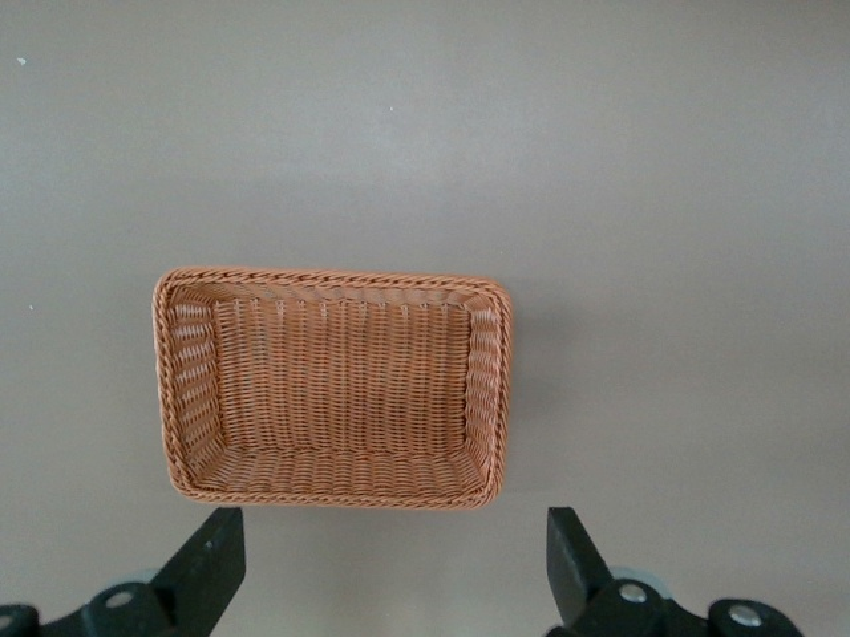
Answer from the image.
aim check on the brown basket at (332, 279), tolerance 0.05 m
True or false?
false
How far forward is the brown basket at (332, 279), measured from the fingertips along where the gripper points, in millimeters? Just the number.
328
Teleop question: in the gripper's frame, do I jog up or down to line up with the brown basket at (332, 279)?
up
